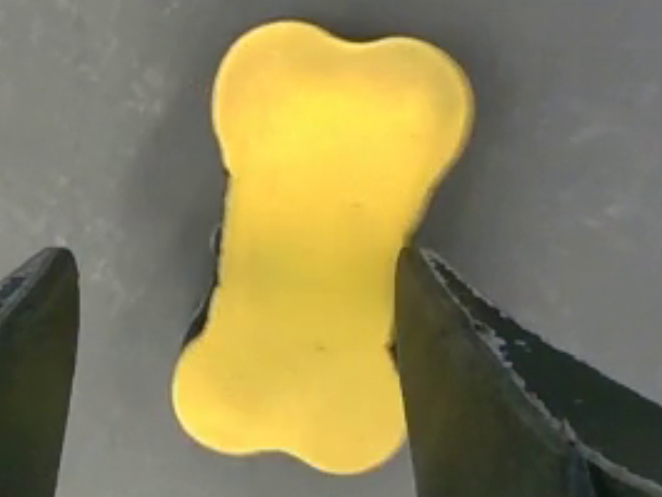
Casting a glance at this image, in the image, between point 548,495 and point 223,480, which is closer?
point 548,495

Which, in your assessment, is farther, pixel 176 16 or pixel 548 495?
pixel 176 16

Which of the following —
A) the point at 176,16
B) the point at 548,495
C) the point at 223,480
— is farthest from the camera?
the point at 223,480

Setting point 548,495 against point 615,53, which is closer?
point 548,495

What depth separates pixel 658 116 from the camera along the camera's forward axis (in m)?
0.161

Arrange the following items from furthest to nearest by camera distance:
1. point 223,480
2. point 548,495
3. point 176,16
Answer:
point 223,480 → point 176,16 → point 548,495

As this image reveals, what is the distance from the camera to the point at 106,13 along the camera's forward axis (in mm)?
158

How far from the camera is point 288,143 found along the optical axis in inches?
5.78

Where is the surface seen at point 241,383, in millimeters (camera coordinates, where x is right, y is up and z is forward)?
(-15, -21, 160)

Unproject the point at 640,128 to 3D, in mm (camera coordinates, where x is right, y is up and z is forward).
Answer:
(50, 20, 162)

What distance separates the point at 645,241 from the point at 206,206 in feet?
0.243

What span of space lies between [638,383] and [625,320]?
1.2 cm

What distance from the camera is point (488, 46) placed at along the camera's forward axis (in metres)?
0.158

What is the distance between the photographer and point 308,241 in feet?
0.497

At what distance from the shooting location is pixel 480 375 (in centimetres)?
11.1

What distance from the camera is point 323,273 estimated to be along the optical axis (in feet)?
0.503

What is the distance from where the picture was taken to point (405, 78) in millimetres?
145

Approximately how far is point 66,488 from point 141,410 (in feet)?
0.074

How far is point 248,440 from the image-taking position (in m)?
0.164

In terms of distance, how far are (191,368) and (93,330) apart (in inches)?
1.03

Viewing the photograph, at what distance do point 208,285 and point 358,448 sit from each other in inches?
1.47

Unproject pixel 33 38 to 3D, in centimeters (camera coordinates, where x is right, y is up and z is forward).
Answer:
(-5.0, 3.5, 16.0)

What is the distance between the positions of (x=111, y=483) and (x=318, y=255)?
0.067 metres
